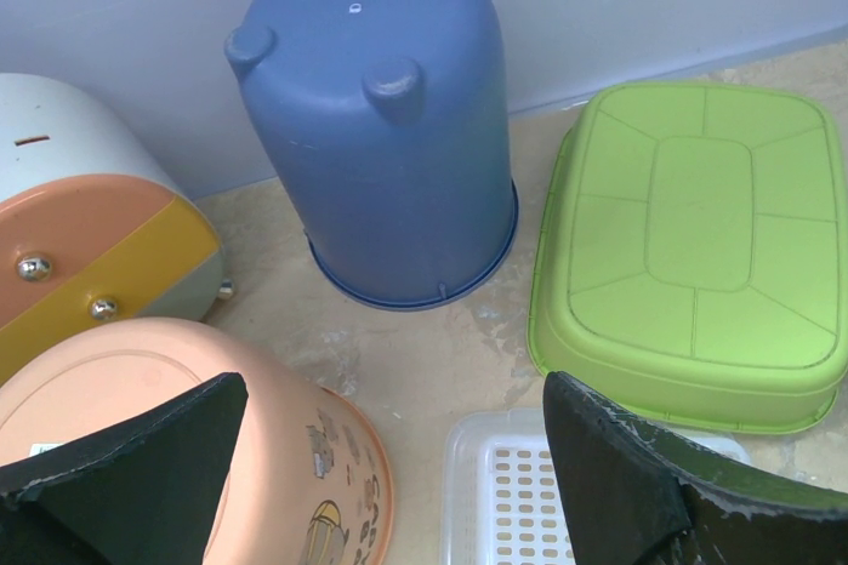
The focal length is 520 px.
Operator: Quick one: fingertip distance to the large blue container at pixel <370, 75> (cm)? No need to be exact.
Robot: 25 cm
Operator: how far to the peach container at pixel <302, 526> from the fingertips
Give it in cm. No need to be exact.
Robot: 18 cm
